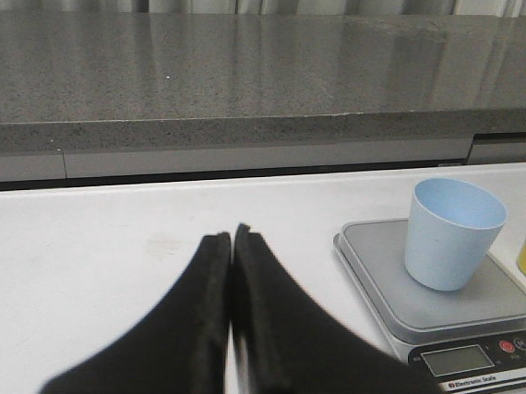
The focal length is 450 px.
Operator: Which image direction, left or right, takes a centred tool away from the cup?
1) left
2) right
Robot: 1
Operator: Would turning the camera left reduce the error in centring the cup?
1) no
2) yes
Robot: 1
